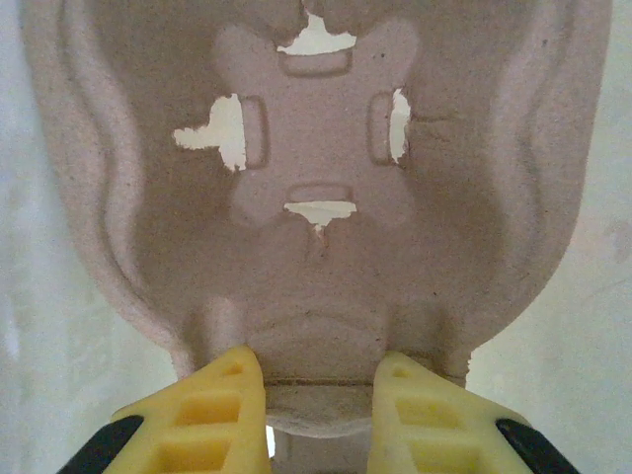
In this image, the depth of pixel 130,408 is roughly 6.6 centimetres.
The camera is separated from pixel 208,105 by 10.2 centimetres.
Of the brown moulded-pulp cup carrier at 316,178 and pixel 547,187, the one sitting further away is the brown moulded-pulp cup carrier at 316,178.
